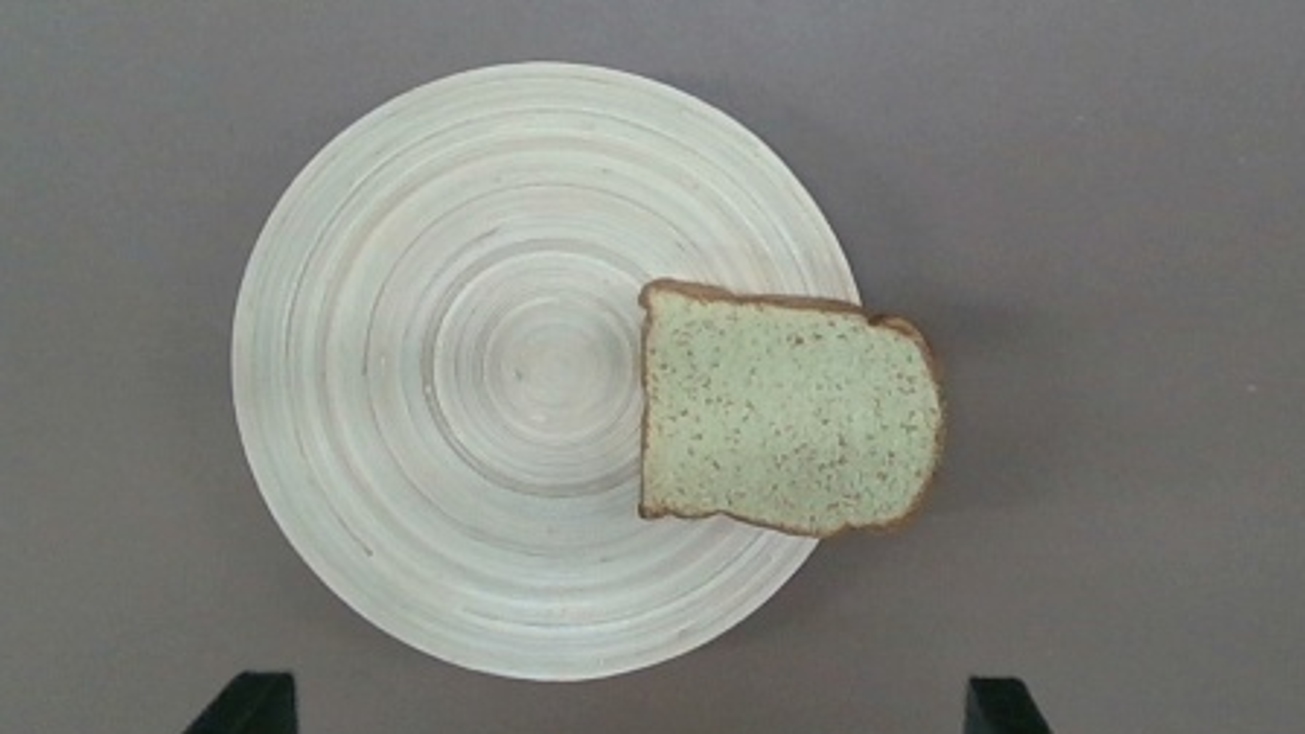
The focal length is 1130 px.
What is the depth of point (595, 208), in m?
0.534
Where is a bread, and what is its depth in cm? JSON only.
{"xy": [793, 417], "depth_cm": 51.6}
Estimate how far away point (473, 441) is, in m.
0.557
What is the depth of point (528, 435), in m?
0.558
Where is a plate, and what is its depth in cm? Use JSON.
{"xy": [438, 324], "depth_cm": 54.6}
